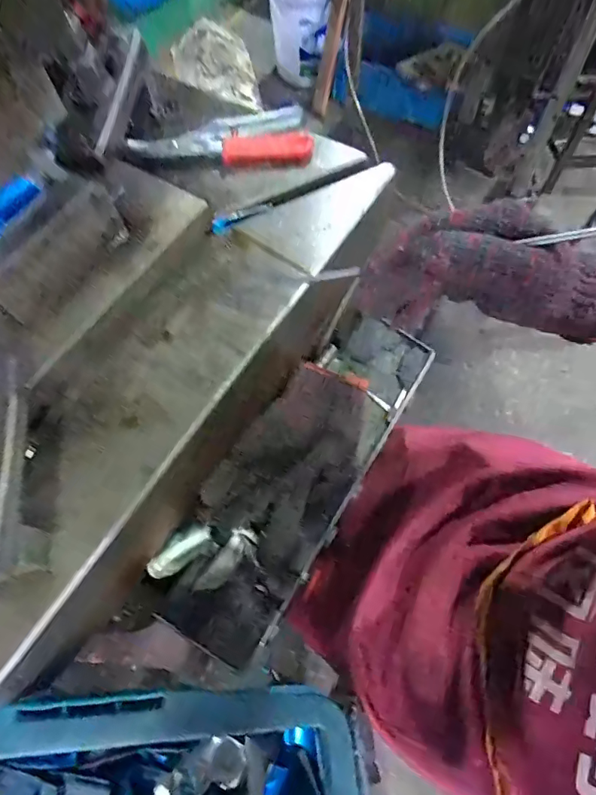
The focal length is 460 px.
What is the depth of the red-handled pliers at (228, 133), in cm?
47.4
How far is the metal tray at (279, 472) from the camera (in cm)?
47.7
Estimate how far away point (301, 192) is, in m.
0.46
